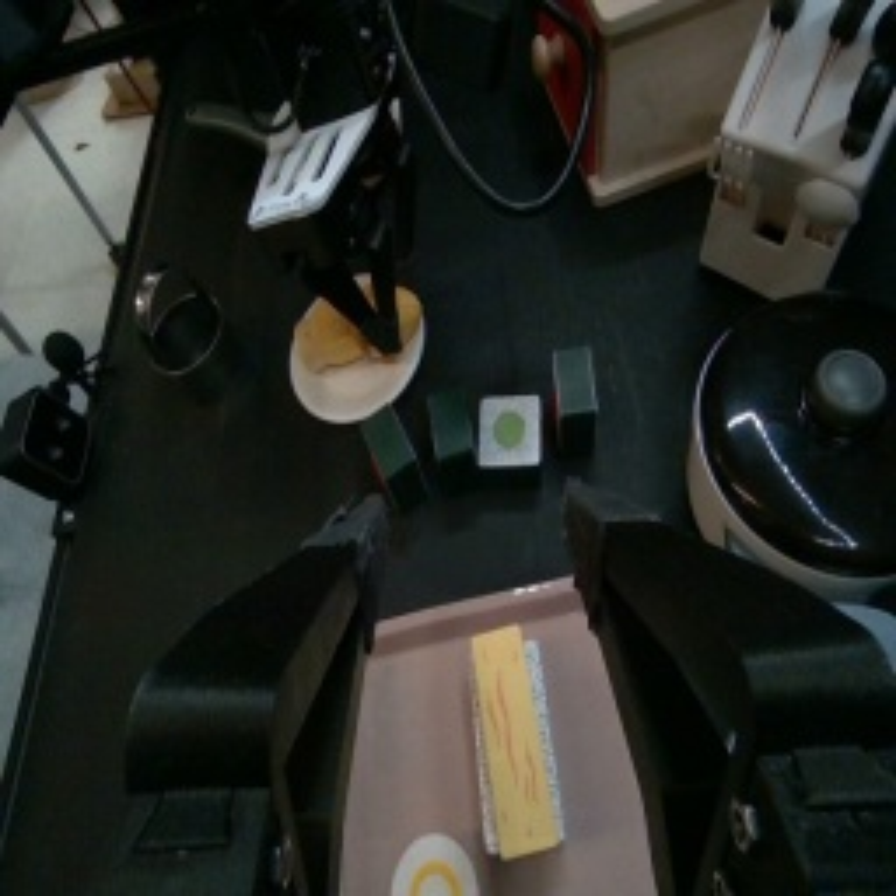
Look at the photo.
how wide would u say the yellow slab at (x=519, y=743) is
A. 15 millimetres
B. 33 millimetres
B

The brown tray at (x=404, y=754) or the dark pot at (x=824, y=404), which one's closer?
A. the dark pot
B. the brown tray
A

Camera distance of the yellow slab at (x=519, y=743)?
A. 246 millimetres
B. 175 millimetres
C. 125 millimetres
A

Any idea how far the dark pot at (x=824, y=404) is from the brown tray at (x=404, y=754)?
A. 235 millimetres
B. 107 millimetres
A

